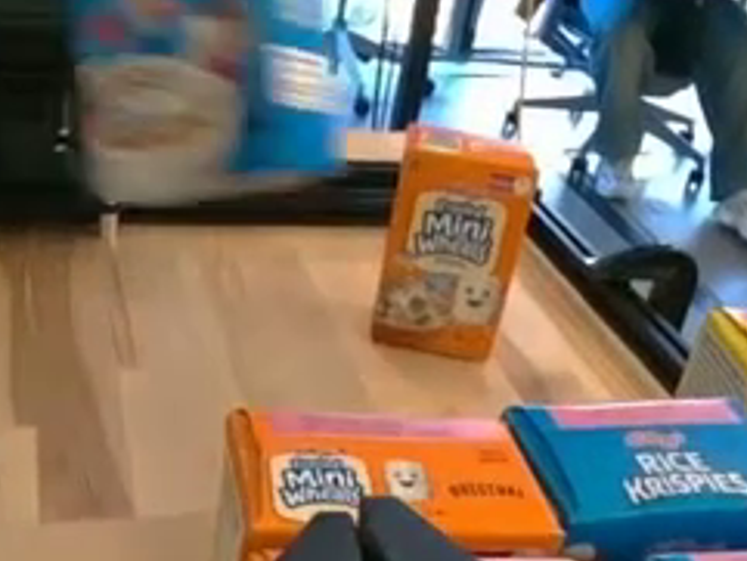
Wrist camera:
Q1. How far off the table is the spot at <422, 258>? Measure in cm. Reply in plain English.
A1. It's 6.3cm up.

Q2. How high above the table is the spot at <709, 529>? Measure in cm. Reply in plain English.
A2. Its height is 16.6cm.

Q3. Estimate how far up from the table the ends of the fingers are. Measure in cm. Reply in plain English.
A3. I'd estimate 24.0cm.

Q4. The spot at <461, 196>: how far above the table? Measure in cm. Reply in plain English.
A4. Its height is 10.3cm.

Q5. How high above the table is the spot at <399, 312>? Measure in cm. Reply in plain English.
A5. It's 2.6cm up.

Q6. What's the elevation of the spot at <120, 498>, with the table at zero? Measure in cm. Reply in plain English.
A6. It's 0.0cm up.

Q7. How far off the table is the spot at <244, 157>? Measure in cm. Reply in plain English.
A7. Its height is 18.5cm.

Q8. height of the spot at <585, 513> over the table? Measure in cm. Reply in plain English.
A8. It's 16.9cm up.

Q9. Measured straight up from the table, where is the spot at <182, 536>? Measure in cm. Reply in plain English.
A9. It's 4.5cm up.

